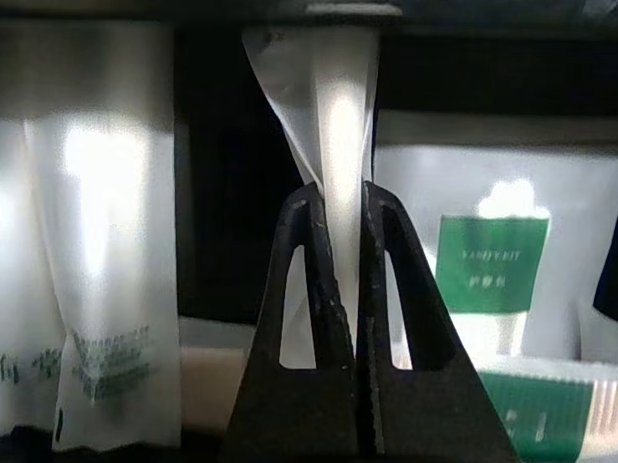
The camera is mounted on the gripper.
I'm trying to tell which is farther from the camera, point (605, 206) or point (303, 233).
Point (605, 206).
